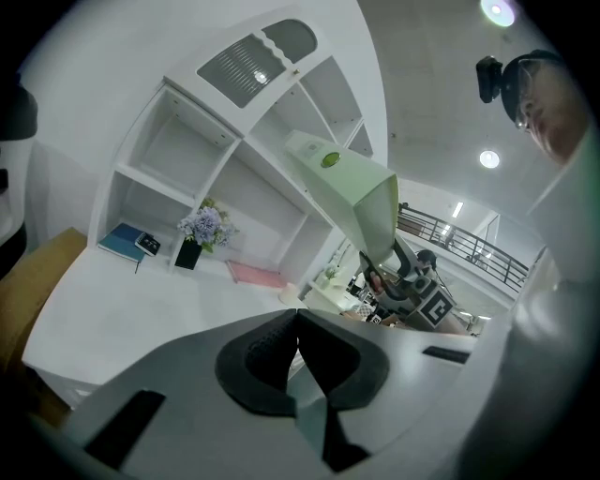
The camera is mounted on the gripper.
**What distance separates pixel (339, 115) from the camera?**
0.686 meters

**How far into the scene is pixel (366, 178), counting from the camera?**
0.137 meters

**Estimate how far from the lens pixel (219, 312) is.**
0.387 meters

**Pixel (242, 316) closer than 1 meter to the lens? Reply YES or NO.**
YES

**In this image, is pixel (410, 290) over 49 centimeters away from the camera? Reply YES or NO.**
NO

